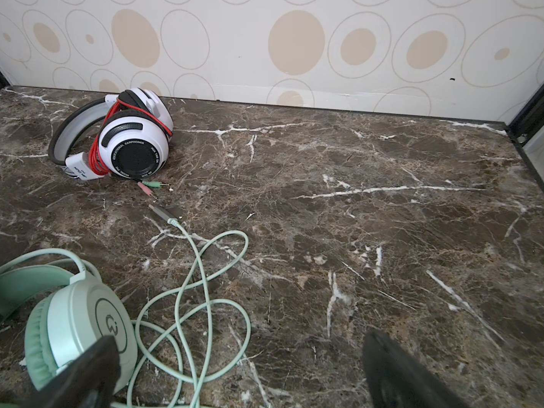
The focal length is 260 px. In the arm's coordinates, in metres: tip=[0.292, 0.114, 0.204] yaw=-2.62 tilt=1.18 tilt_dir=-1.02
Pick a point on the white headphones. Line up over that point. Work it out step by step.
White headphones: pixel (130, 150)
Spot straight below the gripper: (255, 400)
Error right in the image: about -0.165 m
Error up in the image: about 0.268 m
Image right, in the arm's axes = (cos(yaw), sin(yaw)) = (cos(-2.62), sin(-2.62)) = (-0.867, -0.498)
Image up, in the arm's axes = (-sin(yaw), cos(yaw)) = (0.498, -0.867)
Move = error right * image right + error up * image up = -0.165 * (-0.867, -0.498) + 0.268 * (0.498, -0.867) = (0.277, -0.150) m
Target = tip + move = (0.292, 0.114) + (0.277, -0.150) = (0.569, -0.036) m
Length of the move = sqrt(0.277^2 + (-0.150)^2) = 0.315 m
Already lined up (within 0.02 m)? 0.315 >= 0.02, so no
